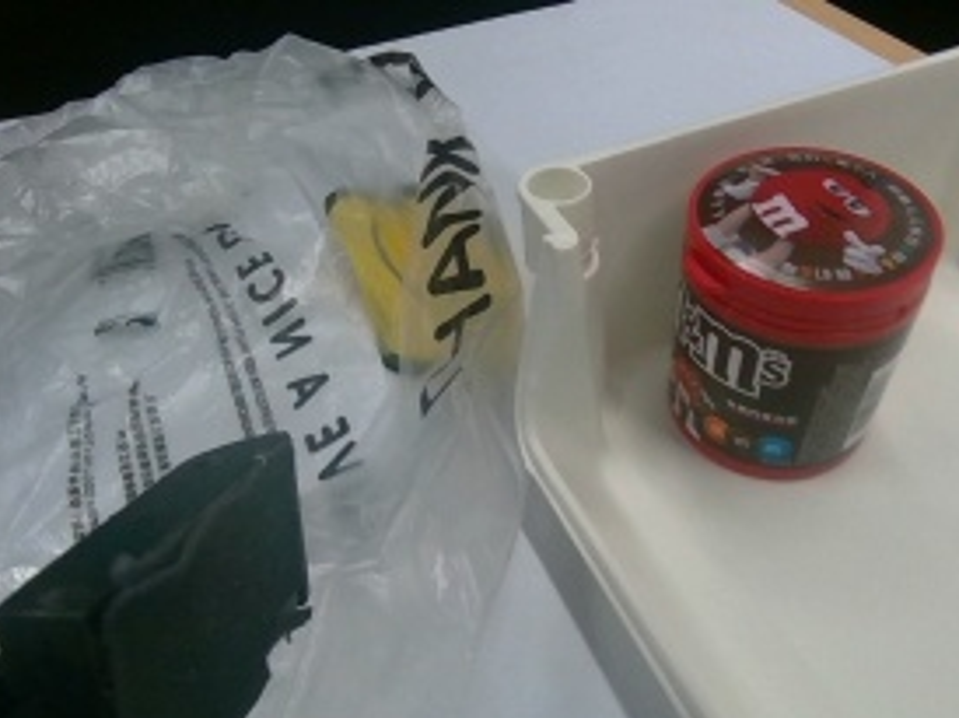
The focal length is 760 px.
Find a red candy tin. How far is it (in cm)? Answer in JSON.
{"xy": [813, 229], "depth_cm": 18.5}
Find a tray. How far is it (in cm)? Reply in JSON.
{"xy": [876, 716], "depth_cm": 18.4}
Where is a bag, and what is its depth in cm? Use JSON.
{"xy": [194, 271], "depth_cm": 27.9}
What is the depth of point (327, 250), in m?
0.288
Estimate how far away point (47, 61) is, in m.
0.404
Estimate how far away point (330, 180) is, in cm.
30.5
